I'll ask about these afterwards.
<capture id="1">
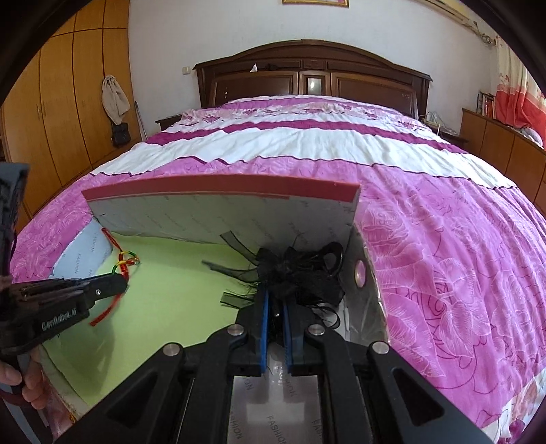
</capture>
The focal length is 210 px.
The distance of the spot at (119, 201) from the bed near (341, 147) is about 43.6 cm.
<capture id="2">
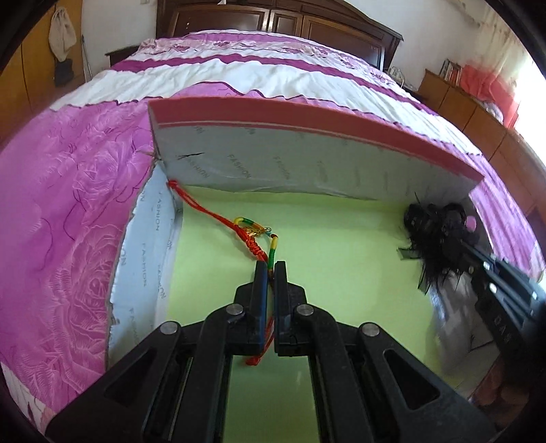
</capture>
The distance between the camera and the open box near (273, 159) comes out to 11.6 cm.
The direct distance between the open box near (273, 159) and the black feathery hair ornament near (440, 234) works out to 15.7 cm.
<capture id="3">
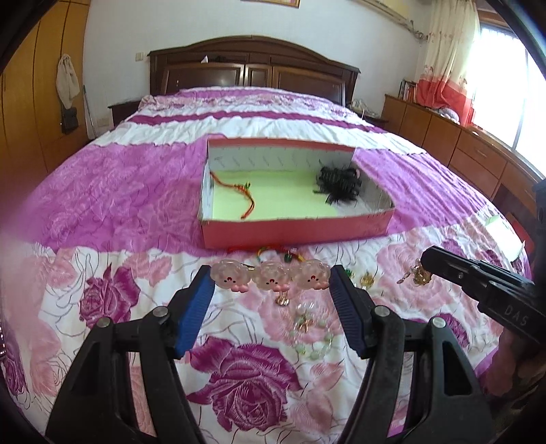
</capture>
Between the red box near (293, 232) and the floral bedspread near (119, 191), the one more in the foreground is the red box.
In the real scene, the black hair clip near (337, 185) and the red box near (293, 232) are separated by 16.4 cm, point to point.
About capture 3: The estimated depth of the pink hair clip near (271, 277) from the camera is 10.7 cm.
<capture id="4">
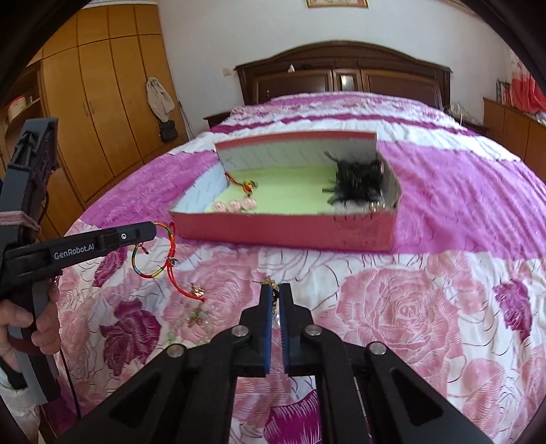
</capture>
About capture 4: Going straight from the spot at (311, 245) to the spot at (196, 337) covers 14.4 cm.
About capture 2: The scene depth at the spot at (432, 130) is 44.3 cm.
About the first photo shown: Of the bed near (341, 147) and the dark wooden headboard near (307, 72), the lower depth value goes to the bed.
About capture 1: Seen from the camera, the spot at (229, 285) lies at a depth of 16.1 cm.
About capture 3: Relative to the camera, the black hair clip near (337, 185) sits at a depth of 35.9 cm.
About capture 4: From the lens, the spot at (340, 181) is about 29.5 cm away.
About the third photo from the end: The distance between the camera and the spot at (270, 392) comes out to 8.2 cm.
